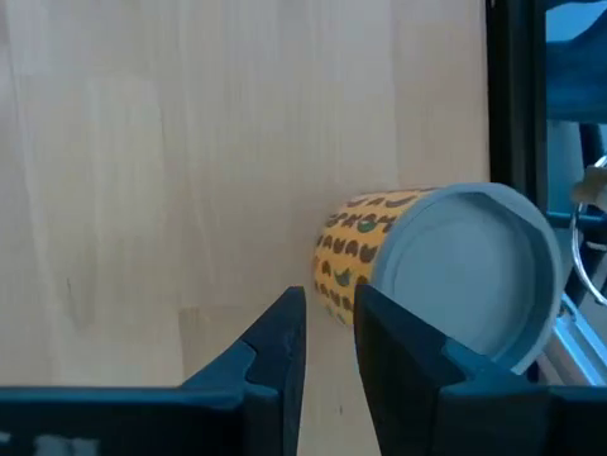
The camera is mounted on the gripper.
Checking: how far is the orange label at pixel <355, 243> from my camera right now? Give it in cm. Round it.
13cm
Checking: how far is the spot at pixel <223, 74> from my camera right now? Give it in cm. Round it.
16cm
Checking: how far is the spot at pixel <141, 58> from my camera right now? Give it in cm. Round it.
15cm
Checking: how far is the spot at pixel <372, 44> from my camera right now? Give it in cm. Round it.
17cm
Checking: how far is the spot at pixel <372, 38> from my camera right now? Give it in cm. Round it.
17cm
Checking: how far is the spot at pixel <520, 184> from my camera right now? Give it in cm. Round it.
19cm
